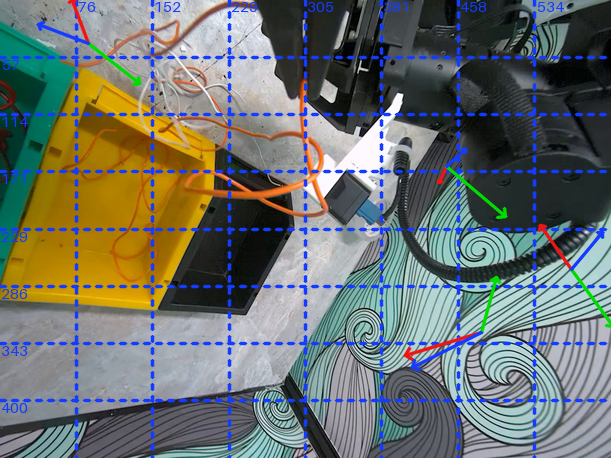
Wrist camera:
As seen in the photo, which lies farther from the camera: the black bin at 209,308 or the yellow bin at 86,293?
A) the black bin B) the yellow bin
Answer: A)
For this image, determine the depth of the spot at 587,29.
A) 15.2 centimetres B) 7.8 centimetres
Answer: A)
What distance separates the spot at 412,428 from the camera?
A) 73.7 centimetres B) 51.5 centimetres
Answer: B)
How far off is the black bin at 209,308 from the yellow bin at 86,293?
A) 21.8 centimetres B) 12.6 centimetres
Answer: B)
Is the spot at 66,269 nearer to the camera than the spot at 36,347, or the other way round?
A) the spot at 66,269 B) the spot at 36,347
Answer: A)
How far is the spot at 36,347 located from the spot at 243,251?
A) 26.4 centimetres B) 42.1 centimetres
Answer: A)
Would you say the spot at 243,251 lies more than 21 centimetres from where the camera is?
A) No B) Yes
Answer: B)
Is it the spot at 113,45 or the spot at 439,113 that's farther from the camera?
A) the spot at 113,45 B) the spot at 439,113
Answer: A)
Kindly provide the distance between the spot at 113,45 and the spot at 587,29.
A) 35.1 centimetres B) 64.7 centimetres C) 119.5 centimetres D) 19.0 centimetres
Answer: A)
